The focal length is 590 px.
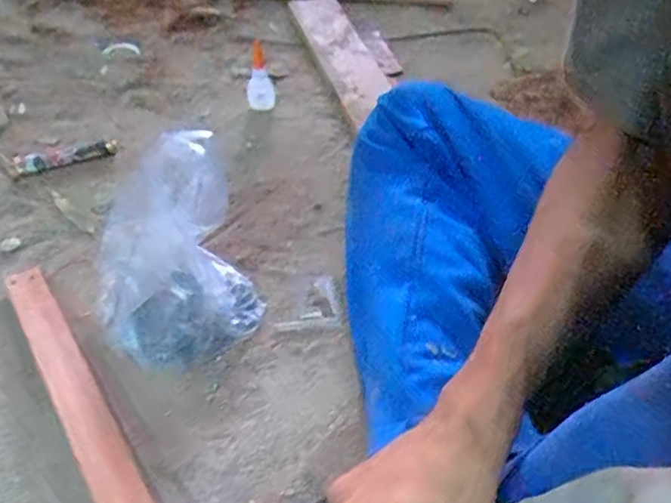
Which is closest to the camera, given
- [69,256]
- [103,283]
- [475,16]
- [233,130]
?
[103,283]

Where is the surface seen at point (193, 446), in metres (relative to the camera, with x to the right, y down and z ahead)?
(-0.123, 0.169, 0.511)

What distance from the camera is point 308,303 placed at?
59.6 cm

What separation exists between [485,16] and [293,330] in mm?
670

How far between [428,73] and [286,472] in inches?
25.20

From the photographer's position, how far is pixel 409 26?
36.90 inches

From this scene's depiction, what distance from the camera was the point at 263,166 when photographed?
28.59 inches

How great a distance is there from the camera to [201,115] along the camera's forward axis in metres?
0.789

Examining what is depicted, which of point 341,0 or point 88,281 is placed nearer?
point 88,281

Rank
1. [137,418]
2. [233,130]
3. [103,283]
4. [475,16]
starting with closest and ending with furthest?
[137,418] < [103,283] < [233,130] < [475,16]

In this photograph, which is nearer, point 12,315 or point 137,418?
point 137,418

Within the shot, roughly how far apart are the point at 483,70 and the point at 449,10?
126 millimetres

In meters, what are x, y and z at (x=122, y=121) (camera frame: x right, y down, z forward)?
(-0.281, -0.172, 0.778)

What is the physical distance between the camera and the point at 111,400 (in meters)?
0.545

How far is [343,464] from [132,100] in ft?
1.904

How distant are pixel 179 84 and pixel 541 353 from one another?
684 millimetres

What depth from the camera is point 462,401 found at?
13.02 inches

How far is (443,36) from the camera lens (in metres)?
0.930

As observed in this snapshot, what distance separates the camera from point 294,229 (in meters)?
0.663

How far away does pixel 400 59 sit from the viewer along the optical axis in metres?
0.888

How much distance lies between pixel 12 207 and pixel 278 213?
1.036 feet

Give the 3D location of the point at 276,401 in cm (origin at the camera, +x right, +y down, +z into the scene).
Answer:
(-5.4, 13.7, 53.8)

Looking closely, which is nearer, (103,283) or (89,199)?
(103,283)
